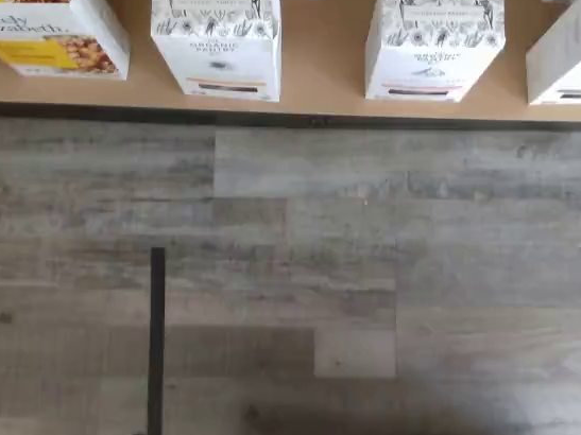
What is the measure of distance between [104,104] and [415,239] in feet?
1.431

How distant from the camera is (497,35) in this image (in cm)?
62.6

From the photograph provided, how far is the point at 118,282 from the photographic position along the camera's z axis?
855mm

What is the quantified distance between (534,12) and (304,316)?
1.608 ft

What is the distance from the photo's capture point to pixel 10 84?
2.687 feet

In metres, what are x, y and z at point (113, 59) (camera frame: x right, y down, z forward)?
(-0.204, -0.181, 0.753)

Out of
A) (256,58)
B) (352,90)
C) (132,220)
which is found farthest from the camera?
(132,220)

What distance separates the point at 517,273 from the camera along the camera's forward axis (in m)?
0.843

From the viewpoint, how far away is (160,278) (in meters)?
0.854

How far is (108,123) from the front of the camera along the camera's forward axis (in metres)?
0.888

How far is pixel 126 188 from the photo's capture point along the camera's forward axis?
873mm

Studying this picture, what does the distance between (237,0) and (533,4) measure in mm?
414

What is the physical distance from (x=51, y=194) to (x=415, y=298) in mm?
506

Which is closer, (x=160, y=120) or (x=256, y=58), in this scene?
(x=256, y=58)

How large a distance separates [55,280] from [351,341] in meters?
0.398

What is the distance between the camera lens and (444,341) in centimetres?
83.2

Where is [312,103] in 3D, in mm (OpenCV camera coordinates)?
(28, -144, 810)

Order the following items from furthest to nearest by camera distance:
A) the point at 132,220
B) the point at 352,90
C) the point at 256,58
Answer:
the point at 132,220
the point at 352,90
the point at 256,58

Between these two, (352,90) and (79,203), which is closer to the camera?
(352,90)

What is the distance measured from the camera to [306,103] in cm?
81.0

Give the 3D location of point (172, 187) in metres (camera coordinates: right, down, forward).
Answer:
(-0.159, -0.041, 0.872)

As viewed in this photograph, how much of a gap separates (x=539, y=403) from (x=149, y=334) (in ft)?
1.690

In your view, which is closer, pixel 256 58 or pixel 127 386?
pixel 256 58
